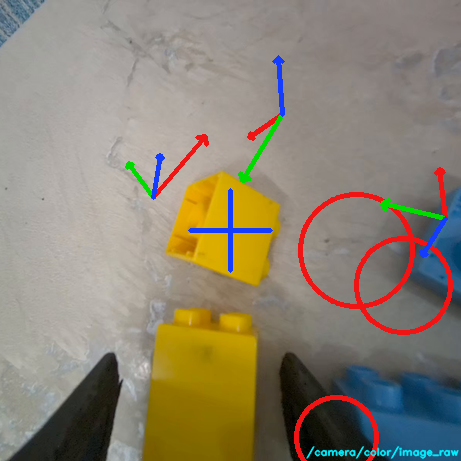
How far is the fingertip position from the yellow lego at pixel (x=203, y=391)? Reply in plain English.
I estimate 0.019 metres.
